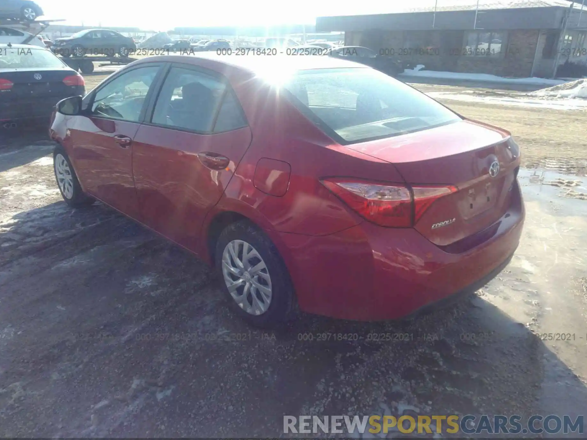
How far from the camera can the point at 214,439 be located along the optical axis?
2233 mm

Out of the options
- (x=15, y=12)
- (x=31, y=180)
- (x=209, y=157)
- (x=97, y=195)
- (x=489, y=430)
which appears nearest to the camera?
(x=489, y=430)

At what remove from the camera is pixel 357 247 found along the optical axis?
2.31m

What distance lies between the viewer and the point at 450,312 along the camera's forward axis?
3.20 metres

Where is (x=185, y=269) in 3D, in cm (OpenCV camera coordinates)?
(-91, 42, 383)

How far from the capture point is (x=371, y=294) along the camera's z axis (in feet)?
7.76

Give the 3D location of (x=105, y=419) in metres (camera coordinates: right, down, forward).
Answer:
(-0.97, 1.03, 2.34)

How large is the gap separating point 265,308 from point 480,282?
4.25ft

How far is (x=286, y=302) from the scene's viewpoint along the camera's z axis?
2756mm

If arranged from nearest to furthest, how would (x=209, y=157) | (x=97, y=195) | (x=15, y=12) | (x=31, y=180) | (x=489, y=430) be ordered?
(x=489, y=430), (x=209, y=157), (x=97, y=195), (x=31, y=180), (x=15, y=12)

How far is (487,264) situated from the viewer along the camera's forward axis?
8.62 feet

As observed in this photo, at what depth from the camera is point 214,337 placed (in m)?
2.97

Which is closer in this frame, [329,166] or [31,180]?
[329,166]

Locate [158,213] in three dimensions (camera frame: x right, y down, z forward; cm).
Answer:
(-107, -5, 358)

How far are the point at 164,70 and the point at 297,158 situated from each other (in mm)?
1700

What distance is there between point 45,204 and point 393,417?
4595 mm

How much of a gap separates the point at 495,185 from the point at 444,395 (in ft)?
4.08

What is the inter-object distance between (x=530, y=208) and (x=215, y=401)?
13.6ft

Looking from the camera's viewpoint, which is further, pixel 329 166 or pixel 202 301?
pixel 202 301

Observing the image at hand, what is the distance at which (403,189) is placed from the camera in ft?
7.34

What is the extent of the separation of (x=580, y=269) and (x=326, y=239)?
8.46ft

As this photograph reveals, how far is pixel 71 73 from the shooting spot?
8.11 metres
